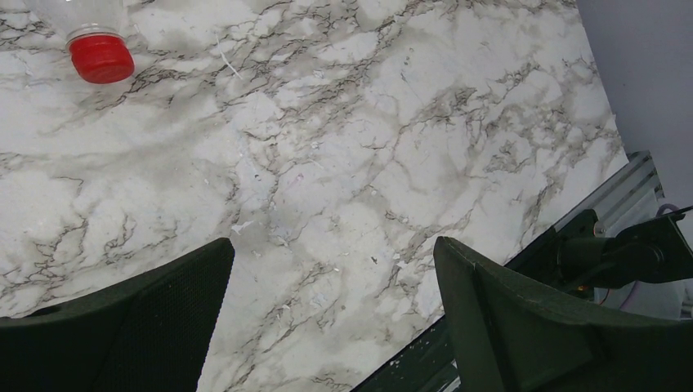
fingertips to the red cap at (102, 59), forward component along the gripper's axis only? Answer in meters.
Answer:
0.122
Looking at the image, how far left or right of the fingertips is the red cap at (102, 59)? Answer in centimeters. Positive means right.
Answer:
-14.1
